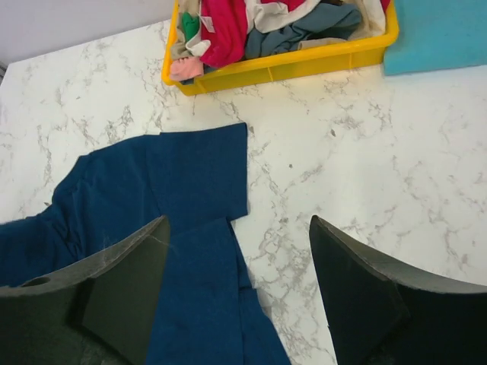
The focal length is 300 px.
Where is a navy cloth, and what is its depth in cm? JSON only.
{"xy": [329, 20], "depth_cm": 41.2}
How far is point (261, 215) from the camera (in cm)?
43.2
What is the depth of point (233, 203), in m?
0.450
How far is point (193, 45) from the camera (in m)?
0.446
